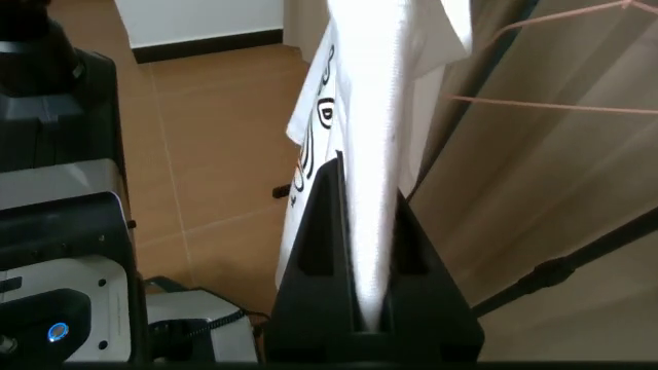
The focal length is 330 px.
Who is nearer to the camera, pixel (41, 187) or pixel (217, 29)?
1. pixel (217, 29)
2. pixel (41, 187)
2. pixel (41, 187)

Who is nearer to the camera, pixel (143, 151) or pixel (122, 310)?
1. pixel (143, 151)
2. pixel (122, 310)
2. pixel (122, 310)

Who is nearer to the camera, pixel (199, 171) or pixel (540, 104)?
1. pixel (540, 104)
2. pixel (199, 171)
1. pixel (540, 104)

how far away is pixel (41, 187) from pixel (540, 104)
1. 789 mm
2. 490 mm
1. 789 mm

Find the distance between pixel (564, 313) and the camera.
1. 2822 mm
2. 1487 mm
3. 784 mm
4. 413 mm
3. 784 mm

